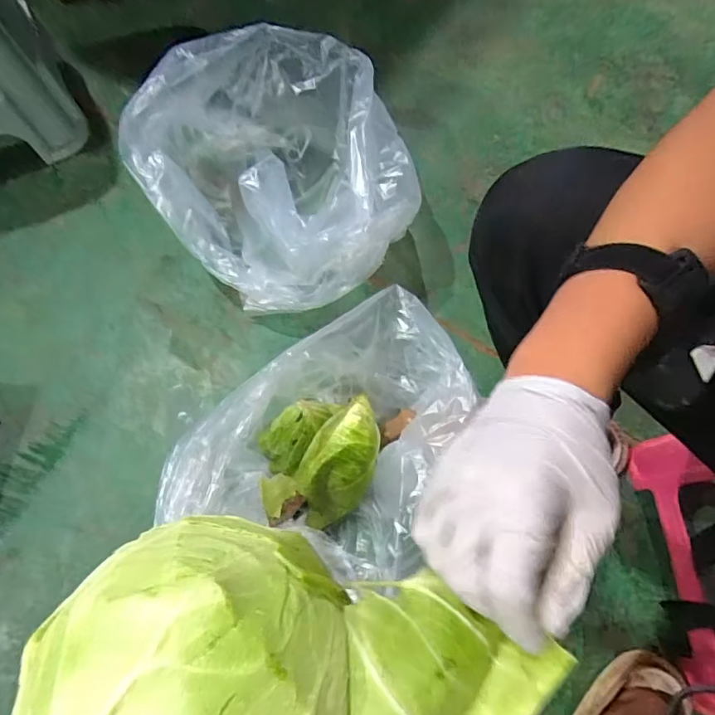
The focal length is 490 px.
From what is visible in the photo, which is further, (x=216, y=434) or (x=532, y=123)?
(x=532, y=123)

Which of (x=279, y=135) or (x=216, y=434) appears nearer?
(x=216, y=434)

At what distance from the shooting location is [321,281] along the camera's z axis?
2.583 ft

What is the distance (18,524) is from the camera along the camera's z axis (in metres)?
0.750

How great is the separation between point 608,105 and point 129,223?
1071 mm

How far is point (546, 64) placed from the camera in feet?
3.918

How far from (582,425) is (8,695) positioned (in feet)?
2.696

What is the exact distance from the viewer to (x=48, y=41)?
3.724ft

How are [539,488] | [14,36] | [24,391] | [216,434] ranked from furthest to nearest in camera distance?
[14,36], [24,391], [216,434], [539,488]

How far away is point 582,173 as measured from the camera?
1.160 ft

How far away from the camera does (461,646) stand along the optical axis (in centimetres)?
23.3

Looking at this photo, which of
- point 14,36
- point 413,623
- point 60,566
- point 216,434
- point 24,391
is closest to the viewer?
point 413,623

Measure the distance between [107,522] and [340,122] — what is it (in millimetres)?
836

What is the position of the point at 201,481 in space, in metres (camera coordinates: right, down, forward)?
(-0.169, 0.135, 0.532)

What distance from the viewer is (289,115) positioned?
3.148 feet

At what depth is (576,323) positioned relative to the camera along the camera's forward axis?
0.914ft

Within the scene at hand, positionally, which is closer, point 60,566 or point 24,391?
point 60,566

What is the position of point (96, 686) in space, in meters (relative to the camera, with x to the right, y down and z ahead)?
(-0.099, 0.125, 0.185)

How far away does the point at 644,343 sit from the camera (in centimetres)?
26.8

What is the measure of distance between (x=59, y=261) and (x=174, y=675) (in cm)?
99.4

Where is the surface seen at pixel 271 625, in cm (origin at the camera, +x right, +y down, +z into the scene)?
(-3.6, 11.3, 20.7)

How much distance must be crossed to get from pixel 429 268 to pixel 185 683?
0.814 metres

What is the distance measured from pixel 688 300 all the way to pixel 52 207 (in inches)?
46.77
